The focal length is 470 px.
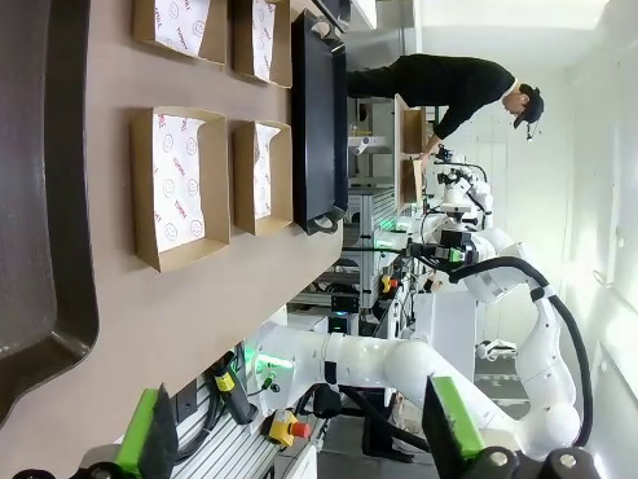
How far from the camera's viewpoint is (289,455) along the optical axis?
1.203 metres

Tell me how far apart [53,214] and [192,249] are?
188mm

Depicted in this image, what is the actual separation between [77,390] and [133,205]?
16.8 centimetres

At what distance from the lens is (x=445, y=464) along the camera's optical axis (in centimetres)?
11.0

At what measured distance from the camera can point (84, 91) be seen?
0.288m

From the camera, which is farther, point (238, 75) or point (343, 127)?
point (343, 127)

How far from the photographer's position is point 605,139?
3.493m

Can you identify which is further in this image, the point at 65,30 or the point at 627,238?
the point at 627,238

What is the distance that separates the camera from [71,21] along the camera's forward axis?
275 mm

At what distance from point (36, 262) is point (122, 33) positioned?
21.5 centimetres

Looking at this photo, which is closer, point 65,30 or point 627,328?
point 65,30

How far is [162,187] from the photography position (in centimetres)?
43.8

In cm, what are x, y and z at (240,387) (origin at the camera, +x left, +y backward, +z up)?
(14.9, -85.4, -28.2)

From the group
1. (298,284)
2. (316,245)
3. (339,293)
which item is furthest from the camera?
(339,293)

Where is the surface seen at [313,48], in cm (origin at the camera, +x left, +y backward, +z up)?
(0.9, -86.7, 37.3)

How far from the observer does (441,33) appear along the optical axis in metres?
3.931

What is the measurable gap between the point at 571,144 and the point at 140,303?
471.4cm

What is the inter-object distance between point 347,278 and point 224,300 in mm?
2089

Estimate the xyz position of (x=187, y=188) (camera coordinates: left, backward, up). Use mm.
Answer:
(139, -478, 54)

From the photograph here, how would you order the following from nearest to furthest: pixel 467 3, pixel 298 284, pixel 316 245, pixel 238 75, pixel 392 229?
pixel 238 75, pixel 298 284, pixel 316 245, pixel 392 229, pixel 467 3

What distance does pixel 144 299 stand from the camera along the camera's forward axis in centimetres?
41.5

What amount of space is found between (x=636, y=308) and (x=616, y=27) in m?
2.243

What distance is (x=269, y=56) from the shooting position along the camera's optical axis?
67.9 cm
